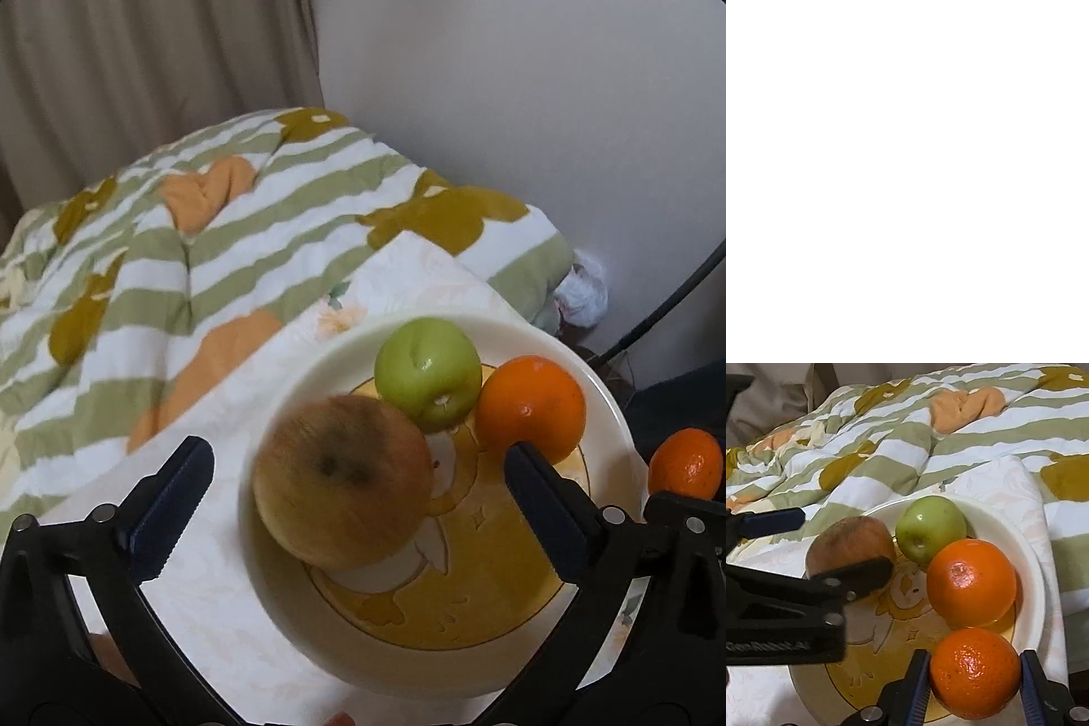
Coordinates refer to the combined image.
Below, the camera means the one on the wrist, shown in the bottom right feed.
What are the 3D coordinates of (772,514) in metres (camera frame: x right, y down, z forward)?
(-0.103, -0.025, 0.203)

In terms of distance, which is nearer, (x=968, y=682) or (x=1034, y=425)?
(x=968, y=682)

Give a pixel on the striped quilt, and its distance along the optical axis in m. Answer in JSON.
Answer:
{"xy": [972, 453], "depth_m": 0.627}

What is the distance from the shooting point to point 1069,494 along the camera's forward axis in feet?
1.20

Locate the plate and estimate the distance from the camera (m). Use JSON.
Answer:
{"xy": [1031, 566], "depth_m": 0.170}

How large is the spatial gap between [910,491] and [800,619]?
21.21 inches

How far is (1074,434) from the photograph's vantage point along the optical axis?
1.754 ft

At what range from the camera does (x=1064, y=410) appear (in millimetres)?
593

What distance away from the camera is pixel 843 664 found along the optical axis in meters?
0.21

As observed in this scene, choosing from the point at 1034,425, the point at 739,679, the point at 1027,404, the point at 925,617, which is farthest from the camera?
the point at 1027,404

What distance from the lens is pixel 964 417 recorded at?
2.307ft

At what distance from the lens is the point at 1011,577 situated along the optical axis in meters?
0.17

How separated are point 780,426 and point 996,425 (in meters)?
1.09

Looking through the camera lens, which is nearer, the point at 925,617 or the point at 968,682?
the point at 968,682

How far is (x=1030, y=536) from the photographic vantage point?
8.33 inches

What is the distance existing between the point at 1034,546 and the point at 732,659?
20.5 cm

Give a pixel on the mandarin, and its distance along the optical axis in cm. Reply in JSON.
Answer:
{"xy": [975, 673], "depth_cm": 9.3}

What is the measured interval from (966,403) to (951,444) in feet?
0.49

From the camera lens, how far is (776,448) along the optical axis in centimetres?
99.9

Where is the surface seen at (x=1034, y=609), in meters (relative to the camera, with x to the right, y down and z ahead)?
(0.074, 0.037, 0.155)
